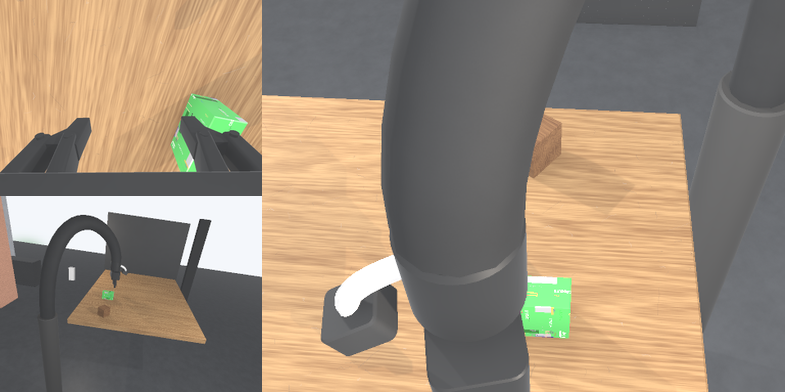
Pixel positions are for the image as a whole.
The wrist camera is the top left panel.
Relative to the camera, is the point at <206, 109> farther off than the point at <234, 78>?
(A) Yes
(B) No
(B) No
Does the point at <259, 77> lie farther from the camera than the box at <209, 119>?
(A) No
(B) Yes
(B) Yes
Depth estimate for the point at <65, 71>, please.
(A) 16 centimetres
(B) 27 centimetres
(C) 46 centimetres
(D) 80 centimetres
(A) 16 centimetres
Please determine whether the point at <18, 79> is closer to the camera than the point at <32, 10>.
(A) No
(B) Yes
(A) No
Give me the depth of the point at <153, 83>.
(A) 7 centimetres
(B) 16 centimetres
(B) 16 centimetres
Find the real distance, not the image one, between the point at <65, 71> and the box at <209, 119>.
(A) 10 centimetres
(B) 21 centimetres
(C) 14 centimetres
(C) 14 centimetres
